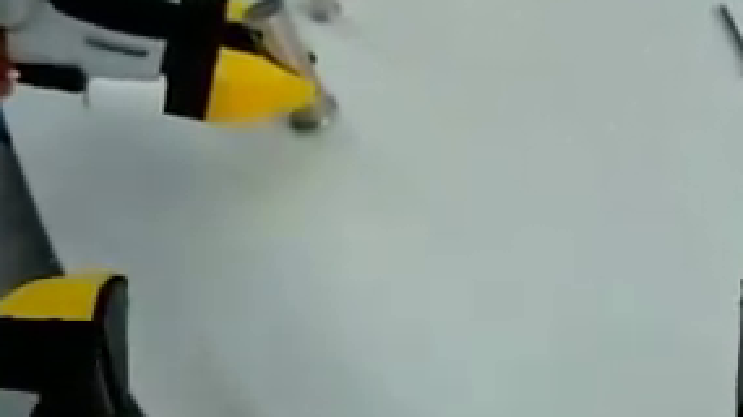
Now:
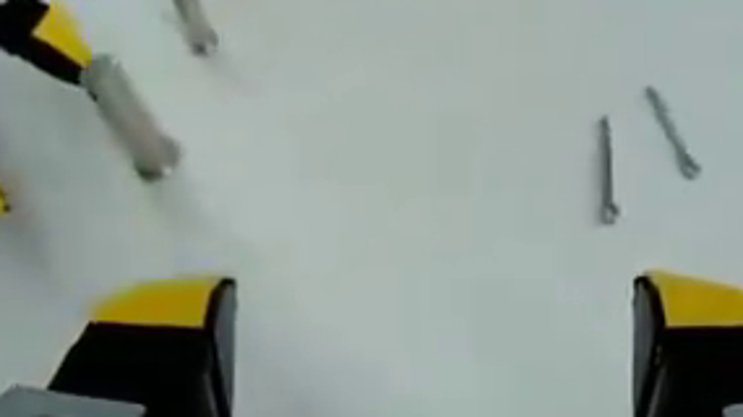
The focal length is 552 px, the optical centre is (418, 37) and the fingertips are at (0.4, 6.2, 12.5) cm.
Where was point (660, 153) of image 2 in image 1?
out of view
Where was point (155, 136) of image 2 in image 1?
[317, 93]
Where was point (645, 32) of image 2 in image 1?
out of view
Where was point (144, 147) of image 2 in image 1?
[308, 103]
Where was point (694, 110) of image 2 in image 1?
out of view
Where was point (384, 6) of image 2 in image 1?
out of view
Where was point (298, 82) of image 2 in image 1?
[433, 26]
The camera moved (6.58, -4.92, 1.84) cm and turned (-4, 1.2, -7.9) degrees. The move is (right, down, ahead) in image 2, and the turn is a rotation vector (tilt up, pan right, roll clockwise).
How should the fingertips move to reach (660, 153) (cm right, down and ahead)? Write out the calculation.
Match in image 1: out of view, so can't triangulate
Depth by eye ≈ 21.8 cm
Right of the camera ≈ 10.4 cm
Down from the camera ≈ 5.0 cm
Offset = (right, down, depth) - fingertips = (10.4, 5.0, 21.8) - (0.4, 6.2, 12.5) = (10.0, -1.2, 9.3) cm
If I closed now, would that point be between the fingertips? no
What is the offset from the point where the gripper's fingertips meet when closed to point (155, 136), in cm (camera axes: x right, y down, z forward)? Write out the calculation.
Match in image 1: (317, 93)
Lens distortion: too large to triangulate
Depth by eye ≈ 22.7 cm
Right of the camera ≈ -11.9 cm
Down from the camera ≈ 4.5 cm
Offset = (right, down, depth) - fingertips = (-11.9, 4.5, 22.7) - (0.4, 6.2, 12.5) = (-12.3, -1.7, 10.2) cm
If I closed now, would that point be between the fingertips? no
